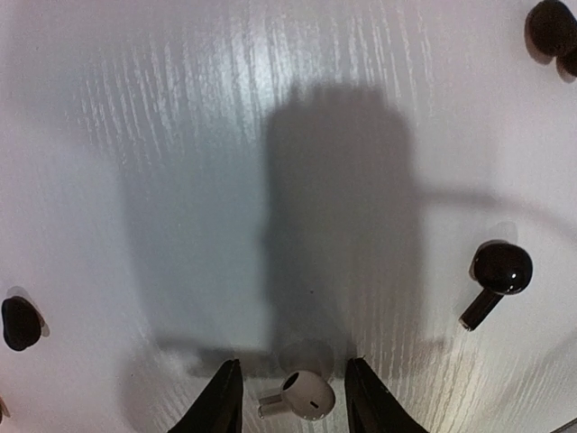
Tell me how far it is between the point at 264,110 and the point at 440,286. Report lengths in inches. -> Approximately 3 in.
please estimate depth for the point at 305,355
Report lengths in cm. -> Approximately 9 cm.
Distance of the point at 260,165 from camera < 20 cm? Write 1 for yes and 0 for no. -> 1
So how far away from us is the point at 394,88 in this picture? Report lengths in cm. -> Approximately 7 cm.
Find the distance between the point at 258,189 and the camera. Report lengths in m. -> Approximately 0.08 m.
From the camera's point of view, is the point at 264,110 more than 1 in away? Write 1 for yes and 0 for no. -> 1
